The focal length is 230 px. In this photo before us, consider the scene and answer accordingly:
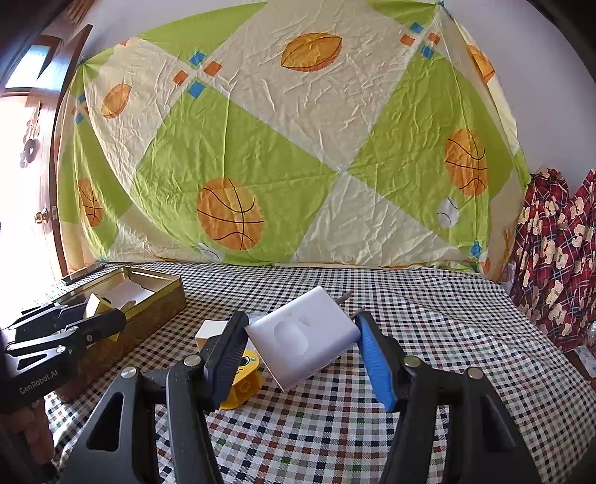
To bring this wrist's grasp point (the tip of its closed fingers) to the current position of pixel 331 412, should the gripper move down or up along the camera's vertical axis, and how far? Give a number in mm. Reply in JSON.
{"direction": "down", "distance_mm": 103}

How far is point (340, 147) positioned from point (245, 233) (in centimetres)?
26.6

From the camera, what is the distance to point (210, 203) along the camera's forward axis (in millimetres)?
462

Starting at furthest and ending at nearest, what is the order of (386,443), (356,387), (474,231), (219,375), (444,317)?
1. (474,231)
2. (444,317)
3. (356,387)
4. (386,443)
5. (219,375)

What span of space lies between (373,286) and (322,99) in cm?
38.7

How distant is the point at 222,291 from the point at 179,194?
0.252 meters

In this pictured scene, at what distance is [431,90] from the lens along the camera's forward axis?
35.2 cm

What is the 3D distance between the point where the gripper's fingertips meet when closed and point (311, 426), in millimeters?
111

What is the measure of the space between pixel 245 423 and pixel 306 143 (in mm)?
456

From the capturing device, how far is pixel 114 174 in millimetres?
465

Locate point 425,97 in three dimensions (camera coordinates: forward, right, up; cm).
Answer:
(36.0, 27.7, 35.3)

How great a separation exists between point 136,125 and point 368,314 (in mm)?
661

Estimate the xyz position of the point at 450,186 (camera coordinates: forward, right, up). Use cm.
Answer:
(41.1, 33.2, 15.5)

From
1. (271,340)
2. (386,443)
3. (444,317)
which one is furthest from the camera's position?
(444,317)

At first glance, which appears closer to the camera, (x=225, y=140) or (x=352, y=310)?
(x=352, y=310)

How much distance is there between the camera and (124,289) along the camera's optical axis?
36.2 centimetres

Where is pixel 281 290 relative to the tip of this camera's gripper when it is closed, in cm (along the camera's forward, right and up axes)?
(28.2, -3.6, -2.5)

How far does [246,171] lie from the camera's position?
438 millimetres

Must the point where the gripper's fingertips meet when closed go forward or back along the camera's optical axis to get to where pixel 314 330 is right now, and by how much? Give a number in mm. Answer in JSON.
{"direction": "back", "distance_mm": 25}

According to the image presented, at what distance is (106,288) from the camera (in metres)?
0.339

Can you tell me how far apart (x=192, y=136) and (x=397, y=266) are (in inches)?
21.42

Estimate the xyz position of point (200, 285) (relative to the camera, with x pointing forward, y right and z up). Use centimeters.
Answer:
(43.2, -20.4, -5.8)

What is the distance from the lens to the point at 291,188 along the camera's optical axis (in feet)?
1.459

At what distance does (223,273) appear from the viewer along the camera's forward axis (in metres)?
0.481

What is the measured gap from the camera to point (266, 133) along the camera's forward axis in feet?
1.357

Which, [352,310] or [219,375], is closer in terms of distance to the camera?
[219,375]

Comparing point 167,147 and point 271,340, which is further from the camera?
point 167,147
